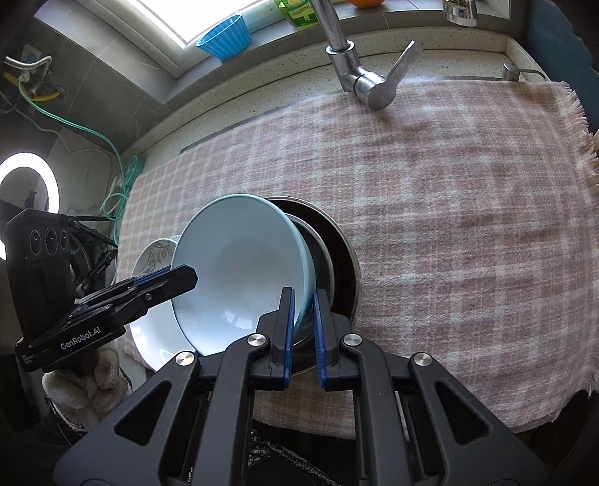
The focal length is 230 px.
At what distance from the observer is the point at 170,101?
0.433m

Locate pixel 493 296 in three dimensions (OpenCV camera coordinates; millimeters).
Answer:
(181, 56, 155)

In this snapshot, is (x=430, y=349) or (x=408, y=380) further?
(x=430, y=349)

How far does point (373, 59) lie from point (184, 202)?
42.1cm

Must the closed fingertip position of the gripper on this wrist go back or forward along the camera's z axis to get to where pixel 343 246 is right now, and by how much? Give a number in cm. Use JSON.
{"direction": "forward", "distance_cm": 2.9}

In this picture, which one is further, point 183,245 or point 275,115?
point 275,115

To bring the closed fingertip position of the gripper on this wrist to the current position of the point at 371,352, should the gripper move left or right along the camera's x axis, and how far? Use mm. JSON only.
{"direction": "right", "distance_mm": 24}

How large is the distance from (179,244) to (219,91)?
1.386ft

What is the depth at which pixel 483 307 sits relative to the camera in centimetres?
15.7

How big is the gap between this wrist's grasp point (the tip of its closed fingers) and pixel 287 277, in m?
0.024

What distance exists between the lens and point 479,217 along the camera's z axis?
0.571 ft

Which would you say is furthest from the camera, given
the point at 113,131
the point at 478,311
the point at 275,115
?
the point at 113,131

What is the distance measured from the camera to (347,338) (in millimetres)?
81

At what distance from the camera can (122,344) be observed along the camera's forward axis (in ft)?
1.212

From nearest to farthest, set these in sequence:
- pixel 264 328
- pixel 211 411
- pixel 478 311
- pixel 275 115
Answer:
1. pixel 211 411
2. pixel 264 328
3. pixel 478 311
4. pixel 275 115

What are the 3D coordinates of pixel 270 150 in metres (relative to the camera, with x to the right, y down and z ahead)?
(-0.041, -0.118, 0.299)

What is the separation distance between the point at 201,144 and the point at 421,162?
373 millimetres

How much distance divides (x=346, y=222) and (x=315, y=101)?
19.3 cm

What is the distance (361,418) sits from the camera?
48 mm

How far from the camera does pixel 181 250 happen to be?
6.35 inches

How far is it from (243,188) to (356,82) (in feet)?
0.652

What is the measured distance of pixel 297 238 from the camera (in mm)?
127

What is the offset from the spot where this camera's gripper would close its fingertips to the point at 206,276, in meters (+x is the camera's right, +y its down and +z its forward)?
(-0.073, -0.006, 0.039)

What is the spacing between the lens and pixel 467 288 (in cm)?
16.9

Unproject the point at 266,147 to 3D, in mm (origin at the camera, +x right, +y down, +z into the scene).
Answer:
(-46, -124, 304)

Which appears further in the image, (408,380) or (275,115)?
(275,115)

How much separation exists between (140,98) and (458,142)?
2.145 ft
